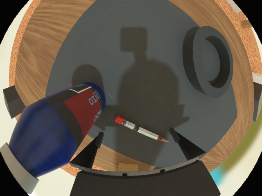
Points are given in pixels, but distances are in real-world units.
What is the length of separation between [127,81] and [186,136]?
0.151 m

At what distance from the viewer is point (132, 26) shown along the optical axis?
0.281ft

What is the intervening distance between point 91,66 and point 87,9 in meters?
0.101

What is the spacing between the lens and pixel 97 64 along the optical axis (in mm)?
102

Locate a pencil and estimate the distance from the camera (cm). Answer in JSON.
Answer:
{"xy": [139, 129], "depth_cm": 12.1}

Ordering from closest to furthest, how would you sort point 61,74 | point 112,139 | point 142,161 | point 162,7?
point 162,7, point 61,74, point 112,139, point 142,161

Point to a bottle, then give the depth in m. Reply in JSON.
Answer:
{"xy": [54, 131], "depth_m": 0.032}

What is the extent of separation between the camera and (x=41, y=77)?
0.109 meters

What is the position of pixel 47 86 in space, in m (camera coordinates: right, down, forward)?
(-0.160, -0.022, 0.114)

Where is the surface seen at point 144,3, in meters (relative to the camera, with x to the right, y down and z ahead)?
(0.019, -0.134, 0.071)

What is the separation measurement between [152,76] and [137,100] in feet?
0.123

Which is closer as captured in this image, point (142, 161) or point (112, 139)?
point (112, 139)

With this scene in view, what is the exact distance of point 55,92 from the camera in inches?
4.58

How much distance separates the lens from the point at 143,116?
123mm

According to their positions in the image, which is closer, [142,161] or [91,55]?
[91,55]

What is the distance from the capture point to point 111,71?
0.105m

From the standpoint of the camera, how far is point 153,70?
0.338 feet

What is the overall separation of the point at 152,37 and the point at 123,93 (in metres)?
0.082

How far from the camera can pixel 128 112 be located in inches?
4.78
